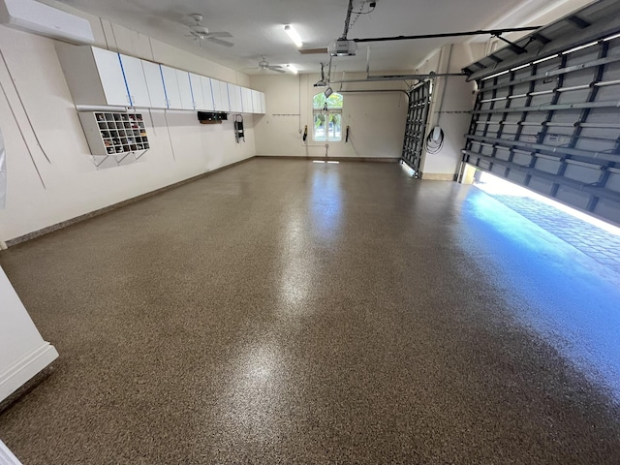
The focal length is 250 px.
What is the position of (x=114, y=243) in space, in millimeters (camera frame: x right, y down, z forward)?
(-2433, 139, 3143)

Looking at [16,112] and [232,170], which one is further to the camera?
[232,170]

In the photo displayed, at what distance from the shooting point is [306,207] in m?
4.42

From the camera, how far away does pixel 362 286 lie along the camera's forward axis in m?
2.34

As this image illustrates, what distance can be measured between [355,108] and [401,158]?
2.40 meters

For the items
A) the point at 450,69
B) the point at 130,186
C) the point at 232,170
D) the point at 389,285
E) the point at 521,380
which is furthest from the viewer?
the point at 232,170

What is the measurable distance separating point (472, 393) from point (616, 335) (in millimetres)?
1348

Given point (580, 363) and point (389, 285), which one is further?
point (389, 285)

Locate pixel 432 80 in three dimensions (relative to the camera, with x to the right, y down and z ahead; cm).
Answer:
(284, -352, 585)

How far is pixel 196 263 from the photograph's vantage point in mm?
2686

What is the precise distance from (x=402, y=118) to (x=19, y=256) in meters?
9.67

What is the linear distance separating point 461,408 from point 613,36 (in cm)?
367

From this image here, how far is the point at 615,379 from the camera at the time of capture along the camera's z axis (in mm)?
1491

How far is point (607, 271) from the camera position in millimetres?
2561

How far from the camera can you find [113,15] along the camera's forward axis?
380 cm

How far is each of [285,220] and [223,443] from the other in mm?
2921

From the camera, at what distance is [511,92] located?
4.18 m

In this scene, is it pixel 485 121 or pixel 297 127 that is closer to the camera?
pixel 485 121

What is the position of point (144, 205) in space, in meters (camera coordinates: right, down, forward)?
(-2.97, -0.48, 4.53)

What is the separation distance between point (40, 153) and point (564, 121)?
6.57m

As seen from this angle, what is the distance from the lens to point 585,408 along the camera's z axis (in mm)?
1338

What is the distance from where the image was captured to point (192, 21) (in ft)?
12.8

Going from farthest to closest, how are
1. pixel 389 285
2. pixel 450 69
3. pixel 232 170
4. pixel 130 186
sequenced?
pixel 232 170, pixel 450 69, pixel 130 186, pixel 389 285
